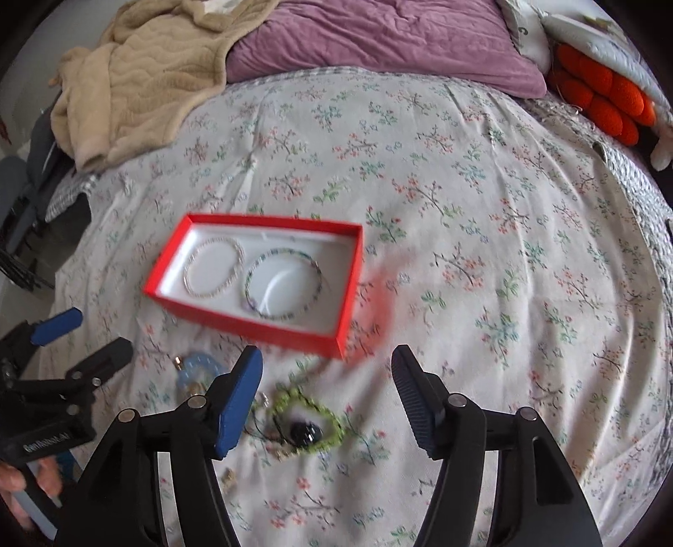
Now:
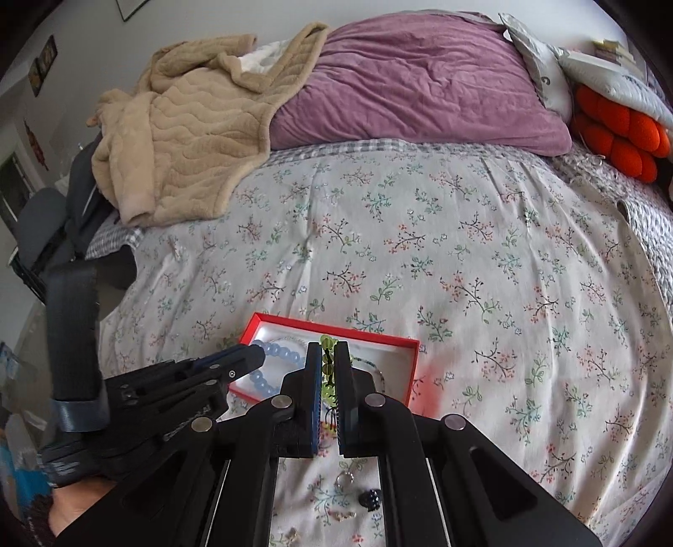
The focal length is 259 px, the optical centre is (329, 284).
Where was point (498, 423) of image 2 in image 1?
[468, 338]
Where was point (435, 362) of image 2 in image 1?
[387, 264]
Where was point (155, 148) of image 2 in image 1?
[113, 93]
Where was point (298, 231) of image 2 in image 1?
[243, 146]
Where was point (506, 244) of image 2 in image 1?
[468, 157]
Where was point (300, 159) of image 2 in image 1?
[254, 85]
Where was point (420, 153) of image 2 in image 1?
[379, 77]
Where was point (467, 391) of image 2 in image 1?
[426, 296]
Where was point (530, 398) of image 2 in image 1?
[504, 312]
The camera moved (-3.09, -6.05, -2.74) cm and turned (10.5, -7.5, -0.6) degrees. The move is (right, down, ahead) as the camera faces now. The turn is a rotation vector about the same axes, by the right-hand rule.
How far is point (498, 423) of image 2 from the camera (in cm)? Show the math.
Same point in image 1: (468, 338)
Lens distortion: too large to triangulate
Estimated depth: about 19.2 cm
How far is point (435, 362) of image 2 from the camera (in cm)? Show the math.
Same point in image 1: (387, 264)
Lens distortion: too large to triangulate
Estimated depth: about 25.7 cm
